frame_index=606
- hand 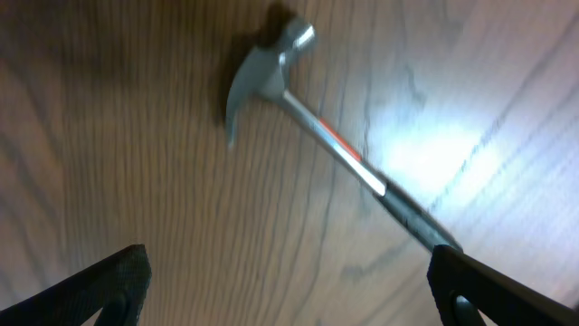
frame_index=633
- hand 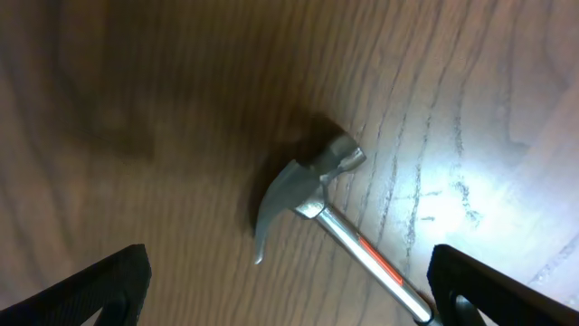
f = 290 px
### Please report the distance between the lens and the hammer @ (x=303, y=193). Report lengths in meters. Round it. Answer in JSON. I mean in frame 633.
{"value_m": 0.12}

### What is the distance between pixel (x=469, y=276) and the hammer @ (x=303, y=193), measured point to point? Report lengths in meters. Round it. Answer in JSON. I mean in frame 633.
{"value_m": 0.06}

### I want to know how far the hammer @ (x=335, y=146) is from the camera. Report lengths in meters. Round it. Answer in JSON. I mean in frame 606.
{"value_m": 0.16}

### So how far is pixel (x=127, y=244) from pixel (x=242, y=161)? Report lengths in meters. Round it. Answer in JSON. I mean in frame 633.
{"value_m": 0.07}

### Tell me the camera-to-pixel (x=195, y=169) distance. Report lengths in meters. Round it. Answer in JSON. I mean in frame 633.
{"value_m": 0.13}

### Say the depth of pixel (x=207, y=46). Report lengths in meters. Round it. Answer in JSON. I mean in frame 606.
{"value_m": 0.14}

